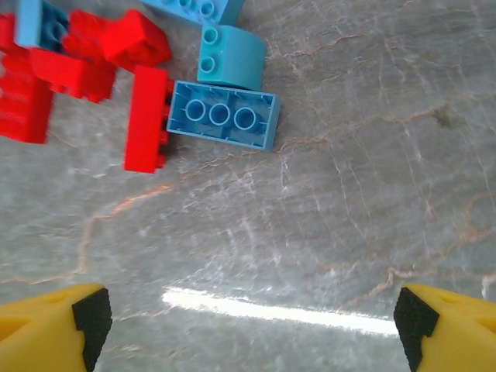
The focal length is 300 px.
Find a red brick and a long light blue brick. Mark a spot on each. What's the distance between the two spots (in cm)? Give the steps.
Red brick: pixel (148, 118), depth ~ 18.6 cm
Long light blue brick: pixel (221, 114), depth ~ 18.6 cm
Difference in the image plane ~ 4.5 cm
Depth difference = 18.6 - 18.6 = 0.0 cm
Distance = sqrt(difference in the image plane**2 + depth difference**2) = sqrt(4.5**2 + 0.0**2) = 4.5 cm
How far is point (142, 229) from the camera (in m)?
0.223
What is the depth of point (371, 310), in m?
0.182
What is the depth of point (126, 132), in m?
0.224
